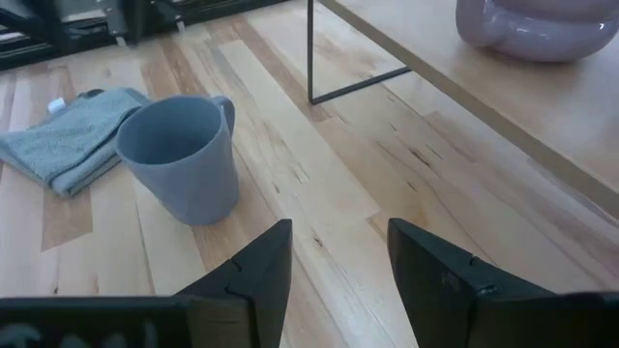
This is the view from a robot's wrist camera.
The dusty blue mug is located 24.7 cm from the end effector's fingertips.
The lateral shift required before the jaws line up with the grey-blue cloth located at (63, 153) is 29.6 cm left.
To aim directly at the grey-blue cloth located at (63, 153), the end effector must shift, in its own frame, down.
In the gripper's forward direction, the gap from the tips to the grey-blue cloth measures 25.0 cm.
